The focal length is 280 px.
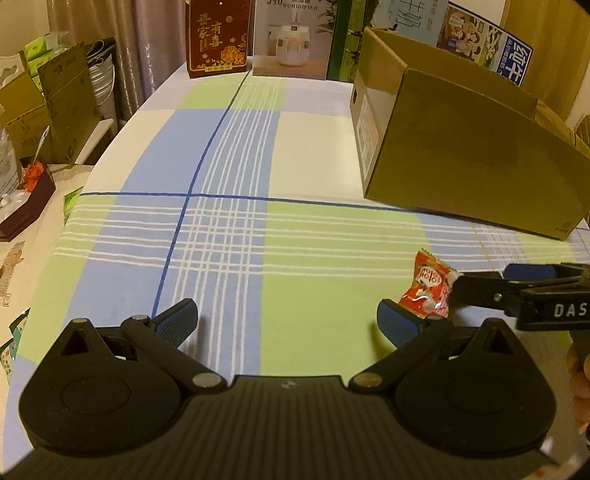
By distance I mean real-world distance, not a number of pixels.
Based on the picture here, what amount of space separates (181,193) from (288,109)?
20.3 cm

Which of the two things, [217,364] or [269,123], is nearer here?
[217,364]

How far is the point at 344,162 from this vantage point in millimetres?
281

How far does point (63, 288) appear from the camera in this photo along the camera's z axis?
0.16 metres

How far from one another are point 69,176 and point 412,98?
0.89 metres

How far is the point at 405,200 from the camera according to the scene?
240mm

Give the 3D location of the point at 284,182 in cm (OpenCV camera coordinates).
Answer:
(-0.3, -4.8, 25.3)

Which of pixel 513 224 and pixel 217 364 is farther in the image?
pixel 513 224

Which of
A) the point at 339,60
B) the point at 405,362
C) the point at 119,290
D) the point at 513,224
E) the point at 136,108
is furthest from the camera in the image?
the point at 136,108

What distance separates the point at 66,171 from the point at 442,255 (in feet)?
3.16

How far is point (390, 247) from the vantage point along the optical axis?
0.708ft

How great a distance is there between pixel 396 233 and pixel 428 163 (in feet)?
0.22

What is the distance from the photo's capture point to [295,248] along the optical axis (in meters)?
0.21

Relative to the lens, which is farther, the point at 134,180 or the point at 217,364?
the point at 134,180

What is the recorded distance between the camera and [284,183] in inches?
9.94

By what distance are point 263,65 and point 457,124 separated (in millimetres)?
364

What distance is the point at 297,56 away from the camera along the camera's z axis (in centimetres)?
40.3

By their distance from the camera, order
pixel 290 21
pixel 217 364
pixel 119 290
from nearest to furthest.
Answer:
1. pixel 217 364
2. pixel 119 290
3. pixel 290 21

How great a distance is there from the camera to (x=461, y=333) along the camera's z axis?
3.13 inches

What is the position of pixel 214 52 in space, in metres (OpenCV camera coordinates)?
(-0.125, -0.312, 0.387)

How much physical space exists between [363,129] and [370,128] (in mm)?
39

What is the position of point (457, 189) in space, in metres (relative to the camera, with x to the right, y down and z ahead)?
(0.158, -0.041, 0.219)

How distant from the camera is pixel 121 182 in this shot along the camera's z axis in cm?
23.7
